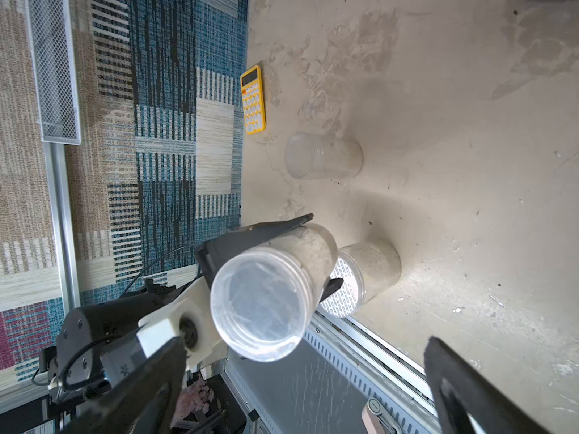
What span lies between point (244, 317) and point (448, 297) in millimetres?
321

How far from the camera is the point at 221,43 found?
26.47 inches

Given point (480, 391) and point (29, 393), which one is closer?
point (480, 391)

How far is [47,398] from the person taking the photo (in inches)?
13.30

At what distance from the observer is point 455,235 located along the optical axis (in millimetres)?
313

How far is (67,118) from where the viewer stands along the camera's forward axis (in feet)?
1.571

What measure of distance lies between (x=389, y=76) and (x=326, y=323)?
0.447 m

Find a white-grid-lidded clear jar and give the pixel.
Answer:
(361,274)

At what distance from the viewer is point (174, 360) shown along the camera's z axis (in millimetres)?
91

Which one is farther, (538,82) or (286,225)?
(538,82)

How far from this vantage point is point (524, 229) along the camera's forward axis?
0.259 m

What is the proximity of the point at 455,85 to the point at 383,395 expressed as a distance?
478mm

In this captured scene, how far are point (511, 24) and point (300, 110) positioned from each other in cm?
34.5

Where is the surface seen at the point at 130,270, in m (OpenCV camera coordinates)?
(-0.427, 0.134, 0.693)

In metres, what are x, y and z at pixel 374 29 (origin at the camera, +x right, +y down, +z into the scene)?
(0.133, -0.274, 0.370)

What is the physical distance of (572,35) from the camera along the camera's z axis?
8.52 inches

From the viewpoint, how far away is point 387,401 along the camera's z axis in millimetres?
426

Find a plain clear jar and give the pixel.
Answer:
(324, 156)

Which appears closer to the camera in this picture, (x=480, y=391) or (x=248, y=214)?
(x=480, y=391)
